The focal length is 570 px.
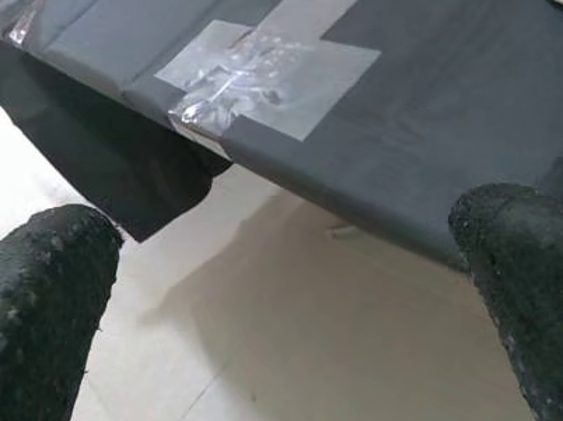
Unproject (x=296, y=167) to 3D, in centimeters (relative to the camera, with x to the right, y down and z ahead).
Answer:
(0.6, -1.7, 22.7)

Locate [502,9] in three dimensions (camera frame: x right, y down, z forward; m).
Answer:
(0.086, -0.079, 0.220)

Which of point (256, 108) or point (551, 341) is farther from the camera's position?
point (256, 108)

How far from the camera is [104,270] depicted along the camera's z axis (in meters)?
0.094

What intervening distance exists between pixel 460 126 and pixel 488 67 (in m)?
0.028

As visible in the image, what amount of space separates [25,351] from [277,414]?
906 mm

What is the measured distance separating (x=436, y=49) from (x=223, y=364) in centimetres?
88.2

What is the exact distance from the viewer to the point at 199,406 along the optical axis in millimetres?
991

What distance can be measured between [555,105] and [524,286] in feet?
0.394

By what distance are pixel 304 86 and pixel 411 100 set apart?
2.21 inches

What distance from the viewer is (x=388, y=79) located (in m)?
0.228

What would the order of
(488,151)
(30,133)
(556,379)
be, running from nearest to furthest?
(556,379) < (488,151) < (30,133)

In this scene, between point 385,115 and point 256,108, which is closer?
point 385,115

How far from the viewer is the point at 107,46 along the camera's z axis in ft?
1.328

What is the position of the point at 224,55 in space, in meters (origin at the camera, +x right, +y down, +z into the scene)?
(-0.032, -0.086, 0.308)

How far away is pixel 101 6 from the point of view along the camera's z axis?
47.0 cm

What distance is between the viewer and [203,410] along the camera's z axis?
0.985m

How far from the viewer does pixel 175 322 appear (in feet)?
3.748

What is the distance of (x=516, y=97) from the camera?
19.2 cm

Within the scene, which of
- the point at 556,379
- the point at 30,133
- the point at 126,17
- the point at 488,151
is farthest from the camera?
the point at 30,133

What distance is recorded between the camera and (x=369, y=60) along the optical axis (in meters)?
0.241

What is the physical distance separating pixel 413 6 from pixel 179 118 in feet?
0.420

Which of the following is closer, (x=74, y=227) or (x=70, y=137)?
(x=74, y=227)
